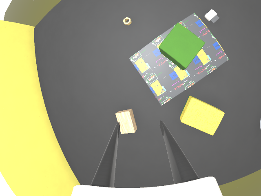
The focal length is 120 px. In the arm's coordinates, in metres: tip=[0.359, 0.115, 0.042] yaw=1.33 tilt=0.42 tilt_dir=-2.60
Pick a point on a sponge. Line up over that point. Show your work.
Sponge: at (201, 115)
Going straight down, the gripper lands at: (152, 104)
Gap right in the picture ~ 0.117 m
Gap up in the picture ~ -0.014 m
Picture right, in the arm's axes = (cos(yaw), sin(yaw)) = (cos(1.33), sin(1.33)) = (0.238, 0.971)
Picture up, in the arm's axes = (-sin(yaw), cos(yaw)) = (-0.971, 0.238)
Move = gap right * picture right + gap up * picture up = 0.117 * (0.238, 0.971) + (-0.014) * (-0.971, 0.238) = (0.041, 0.110) m
Target = tip + move = (0.359, 0.115) + (0.041, 0.110) = (0.400, 0.225) m
Length of the move = sqrt(0.041**2 + 0.110**2) = 0.117 m
Lined up before moving (within 0.02 m)? 0.117 >= 0.02, so no
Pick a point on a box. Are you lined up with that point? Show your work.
Box: at (170, 74)
Going straight down, the gripper lands at: (152, 104)
Gap right in the picture ~ 0.043 m
Gap up in the picture ~ 0.072 m
Picture right, in the arm's axes = (cos(yaw), sin(yaw)) = (cos(1.33), sin(1.33)) = (0.238, 0.971)
Picture up, in the arm's axes = (-sin(yaw), cos(yaw)) = (-0.971, 0.238)
Move = gap right * picture right + gap up * picture up = 0.043 * (0.238, 0.971) + 0.072 * (-0.971, 0.238) = (-0.060, 0.059) m
Target = tip + move = (0.359, 0.115) + (-0.060, 0.059) = (0.299, 0.174) m
Length of the move = sqrt((-0.060)**2 + 0.059**2) = 0.084 m
Lined up (within 0.02 m)? 0.084 >= 0.02, so no
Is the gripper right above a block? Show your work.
Block: at (126, 121)
Going straight down, the gripper lands at: (152, 104)
Gap right in the picture ~ -0.064 m
Gap up in the picture ~ -0.042 m
Picture right, in the arm's axes = (cos(yaw), sin(yaw)) = (cos(1.33), sin(1.33)) = (0.238, 0.971)
Picture up, in the arm's axes = (-sin(yaw), cos(yaw)) = (-0.971, 0.238)
Move = gap right * picture right + gap up * picture up = -0.064 * (0.238, 0.971) + (-0.042) * (-0.971, 0.238) = (0.026, -0.072) m
Target = tip + move = (0.359, 0.115) + (0.026, -0.072) = (0.385, 0.043) m
Length of the move = sqrt(0.026**2 + (-0.072)**2) = 0.077 m
Lined up (within 0.02 m)? 0.077 >= 0.02, so no
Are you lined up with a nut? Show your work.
Nut: at (126, 19)
Going straight down, the gripper lands at: (152, 104)
Gap right in the picture ~ -0.063 m
Gap up in the picture ~ 0.228 m
Picture right, in the arm's axes = (cos(yaw), sin(yaw)) = (cos(1.33), sin(1.33)) = (0.238, 0.971)
Picture up, in the arm's axes = (-sin(yaw), cos(yaw)) = (-0.971, 0.238)
Move = gap right * picture right + gap up * picture up = -0.063 * (0.238, 0.971) + 0.228 * (-0.971, 0.238) = (-0.236, -0.007) m
Target = tip + move = (0.359, 0.115) + (-0.236, -0.007) = (0.123, 0.108) m
Length of the move = sqrt((-0.236)**2 + (-0.007)**2) = 0.236 m
Lined up (within 0.02 m)? 0.236 >= 0.02, so no
